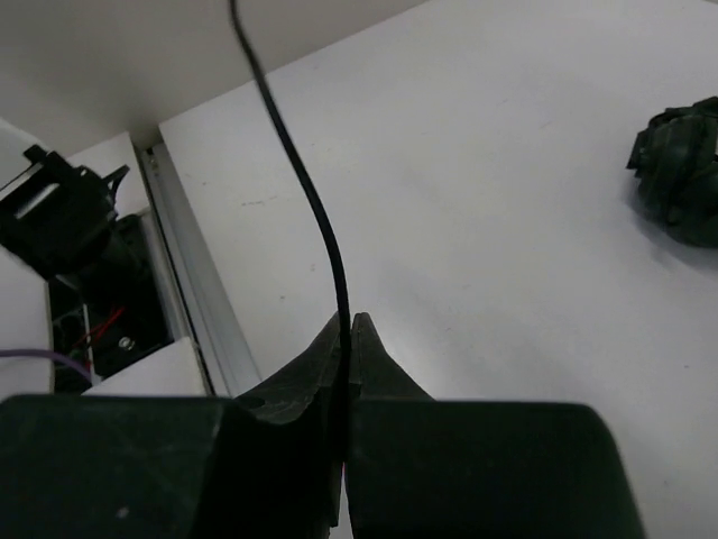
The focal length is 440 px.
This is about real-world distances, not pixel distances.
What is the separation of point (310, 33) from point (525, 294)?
1.723 ft

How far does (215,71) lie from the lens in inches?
24.68

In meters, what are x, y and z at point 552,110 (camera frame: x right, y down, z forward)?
(0.204, -0.173, 0.487)

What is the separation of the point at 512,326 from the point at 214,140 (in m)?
0.447

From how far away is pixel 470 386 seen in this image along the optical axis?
318mm

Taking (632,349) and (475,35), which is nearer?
(632,349)

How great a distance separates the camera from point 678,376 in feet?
0.967

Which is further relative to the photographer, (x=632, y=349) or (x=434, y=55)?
(x=434, y=55)

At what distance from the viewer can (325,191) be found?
477 millimetres

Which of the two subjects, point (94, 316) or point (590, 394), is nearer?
point (590, 394)

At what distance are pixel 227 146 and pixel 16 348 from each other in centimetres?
31.7

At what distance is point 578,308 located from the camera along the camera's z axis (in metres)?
0.339

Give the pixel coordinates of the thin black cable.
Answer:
(323, 224)

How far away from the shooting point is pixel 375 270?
1.310 ft

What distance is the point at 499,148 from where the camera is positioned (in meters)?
0.465

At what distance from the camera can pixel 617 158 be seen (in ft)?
1.394

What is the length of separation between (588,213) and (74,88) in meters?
0.625

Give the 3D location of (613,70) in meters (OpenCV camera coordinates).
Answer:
(0.286, -0.229, 0.510)
